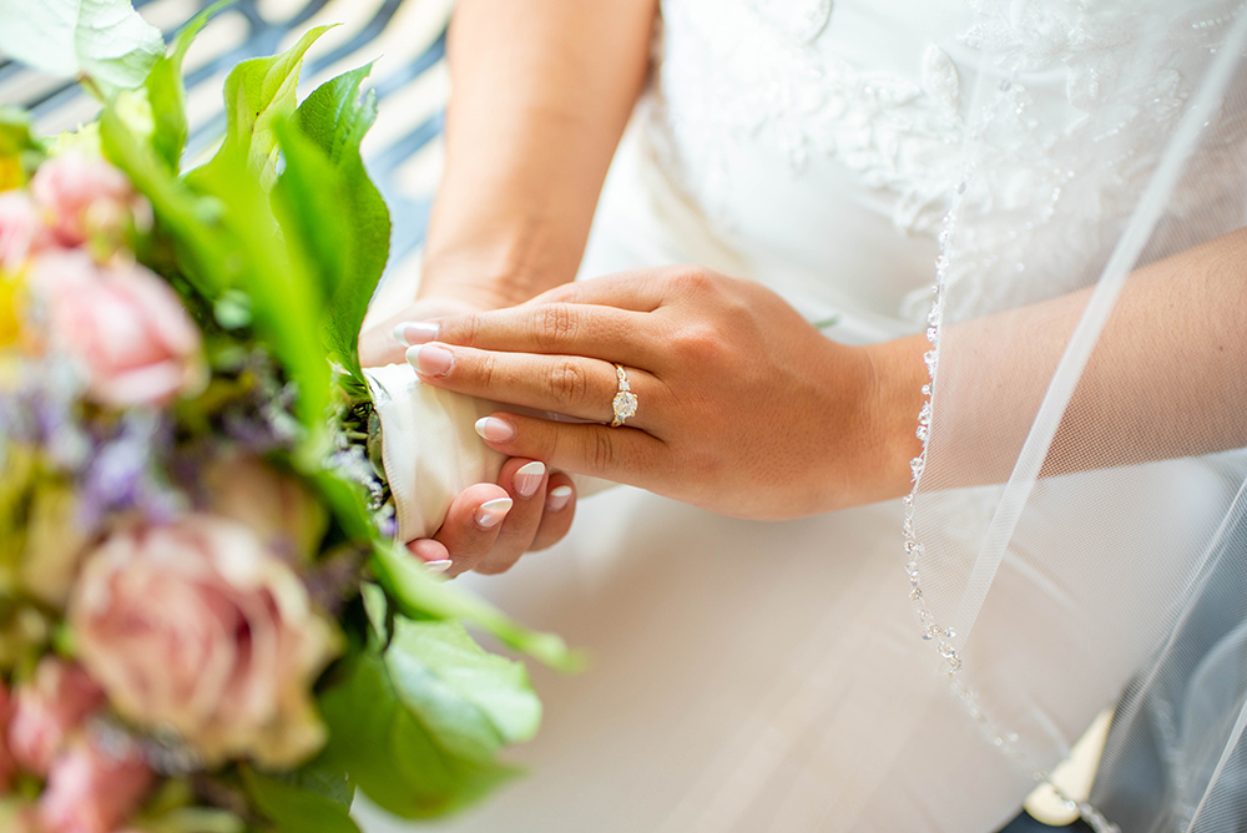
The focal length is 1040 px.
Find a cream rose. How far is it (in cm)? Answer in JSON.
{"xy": [203, 639], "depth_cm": 22.1}
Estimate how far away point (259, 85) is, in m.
0.324
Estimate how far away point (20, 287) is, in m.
0.232
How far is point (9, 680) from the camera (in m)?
0.237
